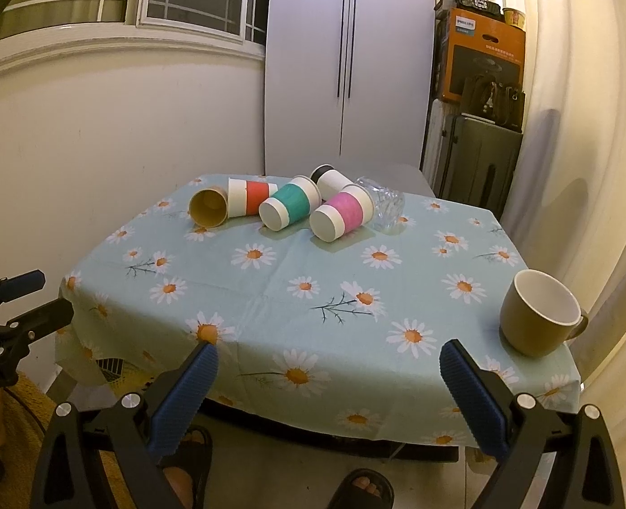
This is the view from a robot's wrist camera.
Query: Quick one: pixel x=165, y=151 or pixel x=293, y=220, which is farther out from the camera?
Result: pixel x=165, y=151
Query: Estimate how far from the lens pixel x=298, y=47 is. Use cm. No need to be exact. Number only.
Result: 133
Query: Which of pixel x=383, y=106 and pixel x=333, y=181 is the camera farther from?
Result: pixel x=383, y=106
Query: What distance separates pixel x=366, y=442 from the camera in cm? No need to be exact. Number only.
Result: 51
